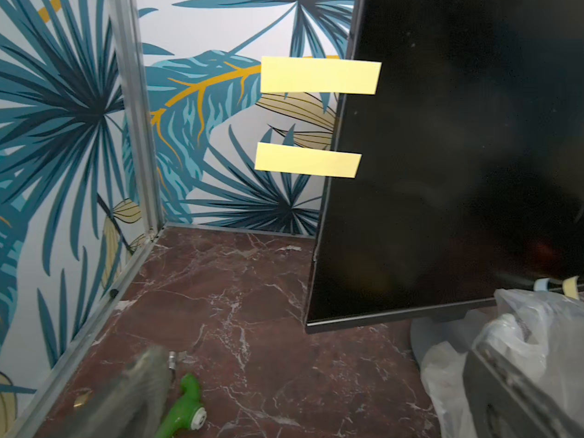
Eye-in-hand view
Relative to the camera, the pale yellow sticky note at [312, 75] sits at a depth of 18.5 cm.
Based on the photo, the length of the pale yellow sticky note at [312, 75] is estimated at 7.4 cm.
